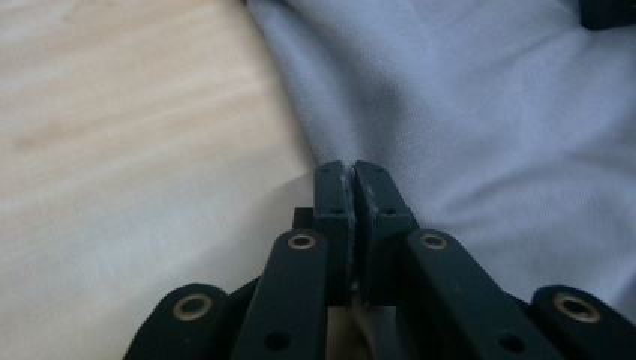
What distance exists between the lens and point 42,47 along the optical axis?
13.5cm

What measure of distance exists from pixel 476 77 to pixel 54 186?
0.553ft

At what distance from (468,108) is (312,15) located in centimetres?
7.5

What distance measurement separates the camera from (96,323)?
0.096 m

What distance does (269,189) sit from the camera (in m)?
0.116

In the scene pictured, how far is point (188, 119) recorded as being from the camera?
0.412 feet

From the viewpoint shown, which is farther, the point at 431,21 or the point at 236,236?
the point at 431,21

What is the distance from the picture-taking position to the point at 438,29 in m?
0.154

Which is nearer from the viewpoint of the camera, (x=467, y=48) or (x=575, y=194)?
(x=575, y=194)

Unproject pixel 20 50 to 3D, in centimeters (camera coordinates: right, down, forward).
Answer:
(-12.3, -5.4, 13.4)

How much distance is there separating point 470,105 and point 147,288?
0.438 ft

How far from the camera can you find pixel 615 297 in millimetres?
94

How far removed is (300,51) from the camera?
0.434 feet

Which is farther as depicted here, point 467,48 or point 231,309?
point 467,48

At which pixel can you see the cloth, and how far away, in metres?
(480,113), 0.128 metres

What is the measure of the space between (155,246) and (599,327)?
11.2 cm

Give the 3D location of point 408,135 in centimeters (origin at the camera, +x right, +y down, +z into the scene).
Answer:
(3.1, -1.6, 11.3)

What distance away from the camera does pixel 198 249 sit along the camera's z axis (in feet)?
0.349
